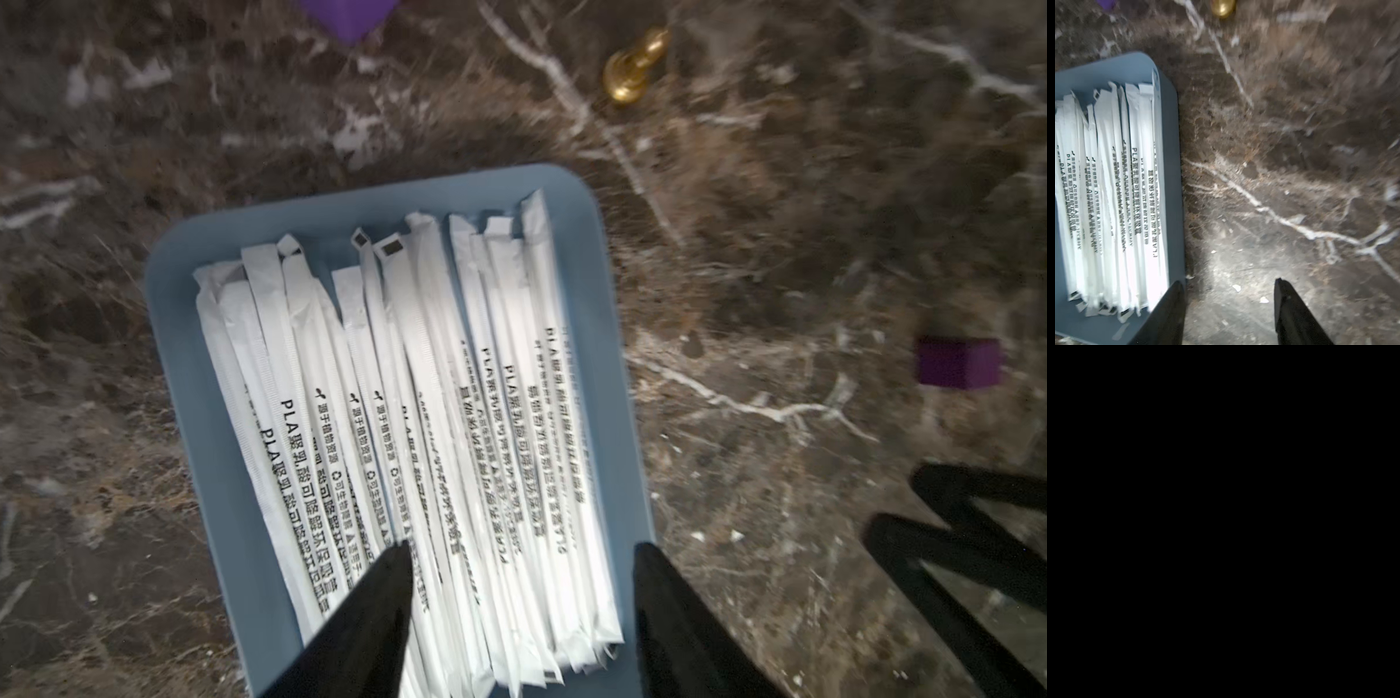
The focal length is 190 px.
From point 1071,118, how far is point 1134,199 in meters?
0.126

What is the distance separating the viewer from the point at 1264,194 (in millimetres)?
186

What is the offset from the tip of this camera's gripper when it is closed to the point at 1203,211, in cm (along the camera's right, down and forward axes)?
(-2.7, -1.4, 11.2)

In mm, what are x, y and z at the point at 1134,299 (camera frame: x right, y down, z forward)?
(-111, 142, 228)

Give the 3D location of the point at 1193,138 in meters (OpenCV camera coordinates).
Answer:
(-0.036, -0.033, 0.207)

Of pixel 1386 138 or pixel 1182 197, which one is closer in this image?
pixel 1386 138

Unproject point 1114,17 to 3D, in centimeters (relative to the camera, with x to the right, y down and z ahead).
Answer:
(-13.4, -17.1, 23.4)

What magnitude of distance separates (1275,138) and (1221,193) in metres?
0.073

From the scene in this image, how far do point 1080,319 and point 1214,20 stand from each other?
1.153 ft

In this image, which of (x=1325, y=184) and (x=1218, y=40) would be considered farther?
(x=1218, y=40)

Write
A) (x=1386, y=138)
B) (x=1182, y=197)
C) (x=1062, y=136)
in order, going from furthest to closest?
(x=1062, y=136) → (x=1182, y=197) → (x=1386, y=138)

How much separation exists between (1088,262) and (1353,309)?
0.977 ft

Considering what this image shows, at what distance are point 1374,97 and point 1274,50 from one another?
93mm

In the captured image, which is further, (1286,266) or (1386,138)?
(1286,266)

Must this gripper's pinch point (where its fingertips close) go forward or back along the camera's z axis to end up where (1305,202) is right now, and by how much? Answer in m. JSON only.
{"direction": "forward", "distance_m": 0.082}

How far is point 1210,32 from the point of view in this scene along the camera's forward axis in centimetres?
19.8

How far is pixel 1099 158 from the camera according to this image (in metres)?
0.234

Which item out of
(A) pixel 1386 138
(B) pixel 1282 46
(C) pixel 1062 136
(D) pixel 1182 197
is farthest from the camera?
(C) pixel 1062 136

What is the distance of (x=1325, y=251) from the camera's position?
0.172 meters

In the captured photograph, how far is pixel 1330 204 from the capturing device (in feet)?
0.556

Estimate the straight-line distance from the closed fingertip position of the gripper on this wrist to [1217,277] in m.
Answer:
0.121

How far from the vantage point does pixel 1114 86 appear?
0.216 meters

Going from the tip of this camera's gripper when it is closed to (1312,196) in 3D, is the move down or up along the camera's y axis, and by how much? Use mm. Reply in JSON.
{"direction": "up", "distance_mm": 33}

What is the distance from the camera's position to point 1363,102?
0.160 m

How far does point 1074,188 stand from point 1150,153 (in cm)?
11.9

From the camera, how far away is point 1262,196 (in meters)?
0.187

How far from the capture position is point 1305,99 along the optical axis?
0.569 ft
